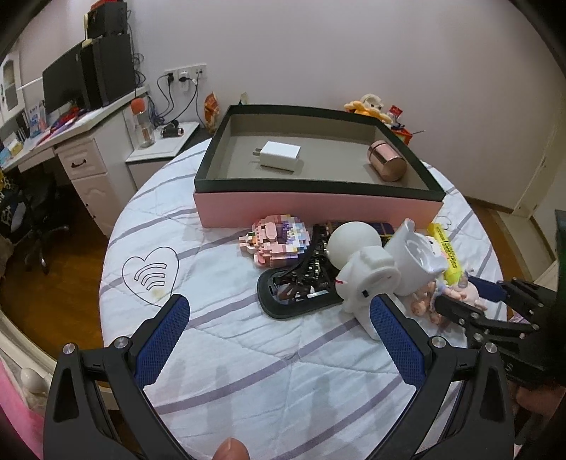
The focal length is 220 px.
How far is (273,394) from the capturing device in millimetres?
125

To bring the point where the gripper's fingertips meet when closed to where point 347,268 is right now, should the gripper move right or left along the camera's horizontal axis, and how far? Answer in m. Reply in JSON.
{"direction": "right", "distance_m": 0.050}

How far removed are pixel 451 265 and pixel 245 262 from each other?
230 millimetres

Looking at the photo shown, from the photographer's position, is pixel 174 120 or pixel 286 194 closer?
pixel 286 194

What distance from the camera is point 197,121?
110.1 cm

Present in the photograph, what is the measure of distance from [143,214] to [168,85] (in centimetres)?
112.9

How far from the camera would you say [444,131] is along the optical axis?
1070mm

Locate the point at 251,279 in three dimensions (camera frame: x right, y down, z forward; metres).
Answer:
(-0.023, 0.041, 0.187)

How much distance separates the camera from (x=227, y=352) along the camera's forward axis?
0.14m

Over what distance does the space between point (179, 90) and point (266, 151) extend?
3.539 ft

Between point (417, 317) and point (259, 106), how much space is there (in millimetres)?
386

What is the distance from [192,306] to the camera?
0.544 ft

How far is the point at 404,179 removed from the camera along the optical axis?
0.29 m

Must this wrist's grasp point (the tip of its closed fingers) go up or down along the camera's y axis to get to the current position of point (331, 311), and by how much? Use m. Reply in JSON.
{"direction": "down", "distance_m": 0.032}

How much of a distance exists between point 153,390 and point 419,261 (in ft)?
0.80

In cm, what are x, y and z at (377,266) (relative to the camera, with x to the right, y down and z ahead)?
(6.5, 2.2, 13.0)

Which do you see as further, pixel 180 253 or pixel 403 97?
pixel 403 97

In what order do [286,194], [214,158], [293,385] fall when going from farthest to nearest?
1. [214,158]
2. [286,194]
3. [293,385]

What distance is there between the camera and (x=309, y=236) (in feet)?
0.73

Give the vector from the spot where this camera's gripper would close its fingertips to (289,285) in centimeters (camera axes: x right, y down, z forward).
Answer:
(1.0, 0.8, 4.2)

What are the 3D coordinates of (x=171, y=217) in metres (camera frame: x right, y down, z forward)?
(-0.122, -0.018, 0.229)

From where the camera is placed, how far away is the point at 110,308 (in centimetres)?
15.3

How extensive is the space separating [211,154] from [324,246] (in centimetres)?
16.3

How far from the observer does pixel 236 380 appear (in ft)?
0.43

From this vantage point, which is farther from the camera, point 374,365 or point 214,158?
point 214,158

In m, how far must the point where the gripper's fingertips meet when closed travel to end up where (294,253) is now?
0.06

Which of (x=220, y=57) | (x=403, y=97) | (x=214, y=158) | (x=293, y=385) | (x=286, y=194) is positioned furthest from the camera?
(x=403, y=97)
